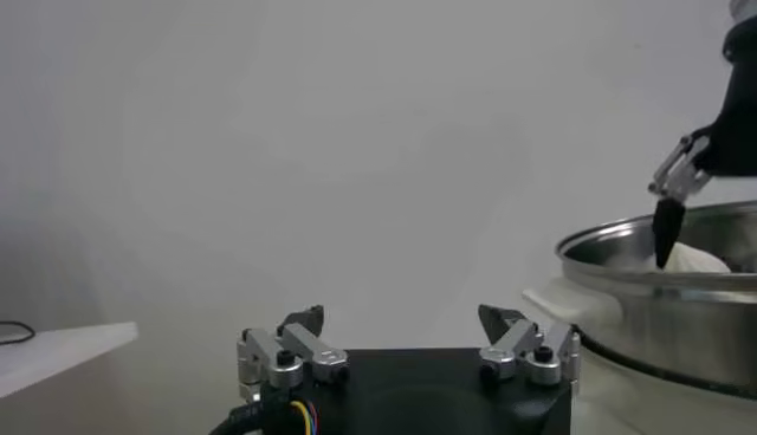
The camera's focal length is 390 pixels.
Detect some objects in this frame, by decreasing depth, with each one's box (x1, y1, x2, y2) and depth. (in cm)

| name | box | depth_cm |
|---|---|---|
| white electric cooker | [524, 279, 757, 435] | 30.1 |
| silver metal steamer pot | [557, 202, 757, 395] | 23.7 |

